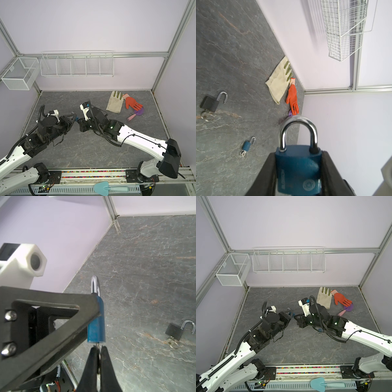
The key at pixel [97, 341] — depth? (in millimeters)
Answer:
84 millimeters
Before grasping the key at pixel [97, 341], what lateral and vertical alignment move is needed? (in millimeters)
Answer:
Right: 1 millimeter / up: 17 millimeters
